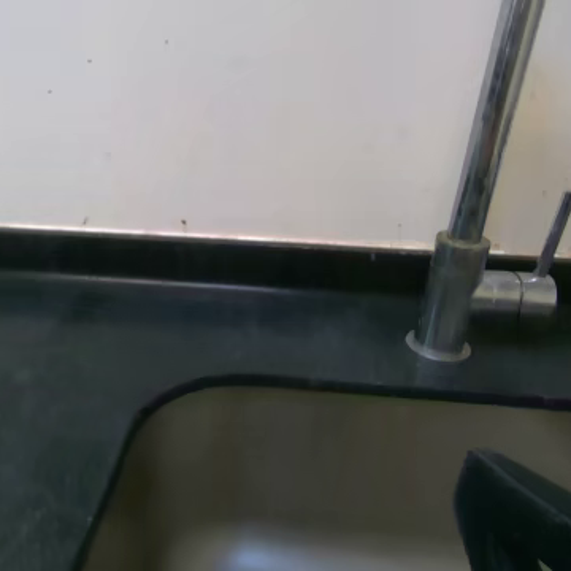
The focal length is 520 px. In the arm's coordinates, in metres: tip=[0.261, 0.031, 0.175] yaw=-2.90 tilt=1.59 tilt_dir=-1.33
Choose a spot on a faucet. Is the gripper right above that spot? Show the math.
Faucet: at (463, 291)
Going straight down, the gripper lands: below the image
Error right in the image ≈ 0.179 m
Error up in the image ≈ 0.263 m
Image right, in the arm's axes = (cos(yaw), sin(yaw)) = (cos(-2.90), sin(-2.90)) = (-0.971, -0.239)
Image up, in the arm's axes = (-sin(yaw), cos(yaw)) = (0.239, -0.971)
Move = error right × image right + error up × image up = 0.179 × (-0.971, -0.239) + 0.263 × (0.239, -0.971) = (-0.111, -0.298) m
Target = tip + move = (0.261, 0.031) + (-0.111, -0.298) = (0.150, -0.267) m
Distance to move = √((-0.111)² + (-0.298)²) = 0.318 m
Lined up (within 0.02 m)? 0.318 ≥ 0.02, so no
